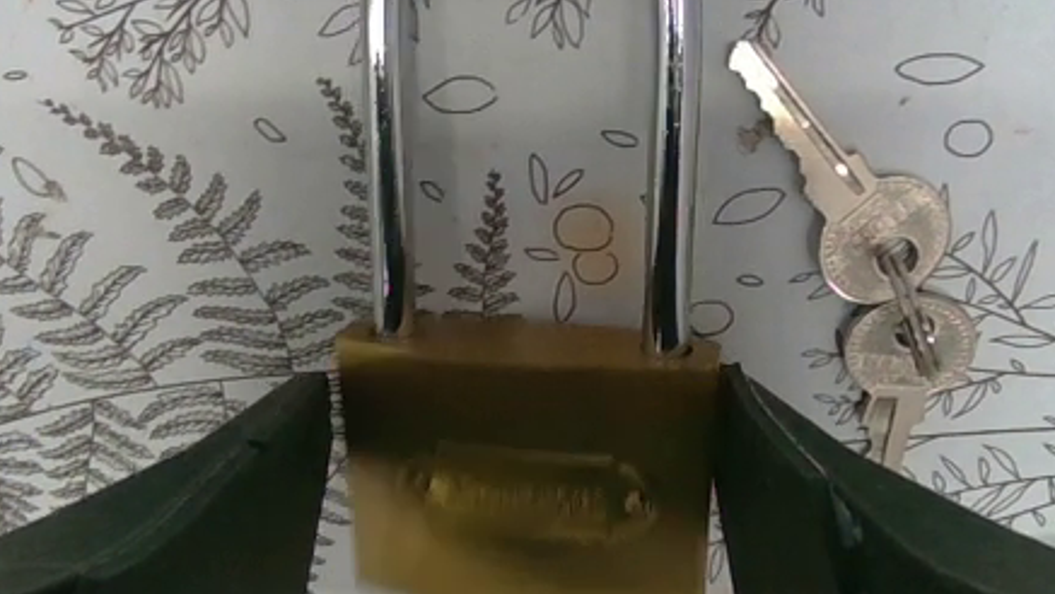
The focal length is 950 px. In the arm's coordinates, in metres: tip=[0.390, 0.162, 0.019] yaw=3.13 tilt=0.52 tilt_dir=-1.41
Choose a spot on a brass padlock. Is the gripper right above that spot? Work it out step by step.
Brass padlock: pixel (529, 496)
Where the gripper would land: (520, 398)
Gap right in the picture ≈ 0.003 m
Gap up in the picture ≈ -0.011 m
Picture right, in the arm's axes = (cos(yaw), sin(yaw)) = (cos(3.13), sin(3.13)) = (-1.000, 0.012)
Picture up, in the arm's axes = (-sin(yaw), cos(yaw)) = (-0.012, -1.000)
Move = gap right · picture right + gap up · picture up = 0.003 · (-1.000, 0.012) + (-0.011) · (-0.012, -1.000) = (-0.003, 0.011) m
New position = tip + move = (0.390, 0.162) + (-0.003, 0.011) = (0.387, 0.173) m
Distance to move = √((-0.003)² + 0.011²) = 0.011 m
Lined up (within 0.02 m)? 0.011 < 0.02, so yes
